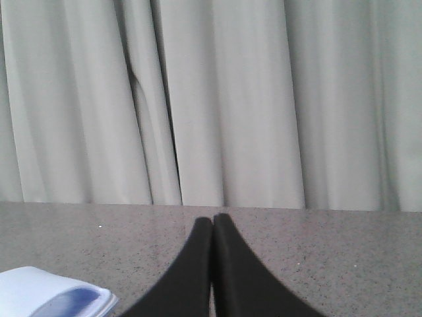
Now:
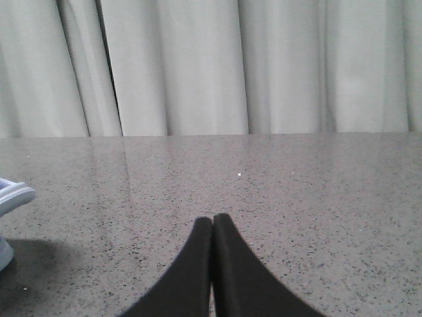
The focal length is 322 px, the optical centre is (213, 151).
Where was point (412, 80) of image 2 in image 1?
out of view
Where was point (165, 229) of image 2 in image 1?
out of view
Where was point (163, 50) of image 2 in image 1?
[222, 127]
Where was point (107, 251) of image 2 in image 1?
out of view
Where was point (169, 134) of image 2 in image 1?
[226, 205]
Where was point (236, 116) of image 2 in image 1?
[292, 190]
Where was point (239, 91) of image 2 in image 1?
[295, 167]
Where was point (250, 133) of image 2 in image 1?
[307, 208]
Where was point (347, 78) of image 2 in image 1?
[409, 156]
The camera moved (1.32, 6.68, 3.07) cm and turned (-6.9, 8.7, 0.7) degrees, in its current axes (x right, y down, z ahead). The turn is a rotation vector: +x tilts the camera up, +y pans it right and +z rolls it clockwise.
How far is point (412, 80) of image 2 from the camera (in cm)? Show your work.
Same point in image 1: out of view, so can't triangulate
Depth ≈ 58.2 cm
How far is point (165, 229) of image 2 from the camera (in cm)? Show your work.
Same point in image 1: out of view, so can't triangulate
Depth ≈ 32.5 cm
